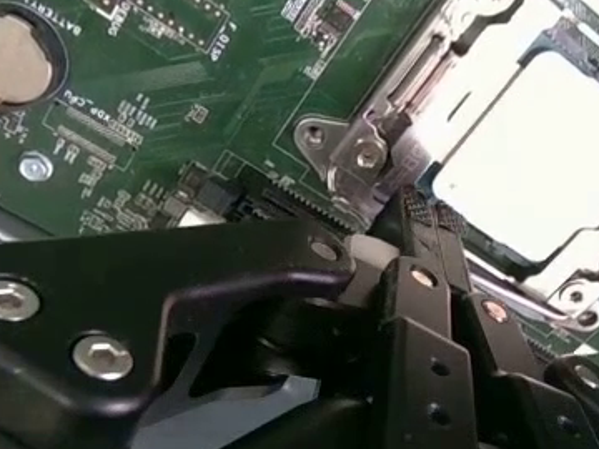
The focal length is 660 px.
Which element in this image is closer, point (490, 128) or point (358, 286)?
point (358, 286)

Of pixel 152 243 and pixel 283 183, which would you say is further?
pixel 283 183

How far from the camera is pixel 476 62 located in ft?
0.474

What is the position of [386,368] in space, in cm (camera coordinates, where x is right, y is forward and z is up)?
(1.2, 8.6, -1.9)

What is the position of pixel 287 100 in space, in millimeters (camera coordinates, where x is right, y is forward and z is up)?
(-3, 159, 29)

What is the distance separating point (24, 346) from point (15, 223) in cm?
12.0

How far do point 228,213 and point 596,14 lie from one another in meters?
0.094

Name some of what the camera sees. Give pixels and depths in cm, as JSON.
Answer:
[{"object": "hinge block", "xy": [370, 160], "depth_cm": 15.8}, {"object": "coin battery", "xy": [4, 57], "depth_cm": 15.4}]

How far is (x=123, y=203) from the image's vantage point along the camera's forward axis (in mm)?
175

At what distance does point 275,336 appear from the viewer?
4.21 inches

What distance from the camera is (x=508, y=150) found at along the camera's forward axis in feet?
0.498

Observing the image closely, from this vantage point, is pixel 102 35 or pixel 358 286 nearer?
pixel 358 286

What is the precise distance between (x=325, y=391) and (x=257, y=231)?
0.094 feet

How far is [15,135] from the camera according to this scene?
0.555 feet

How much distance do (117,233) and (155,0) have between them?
78mm

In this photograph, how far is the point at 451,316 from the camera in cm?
12.1

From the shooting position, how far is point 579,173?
154 mm

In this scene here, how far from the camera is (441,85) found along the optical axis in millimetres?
148
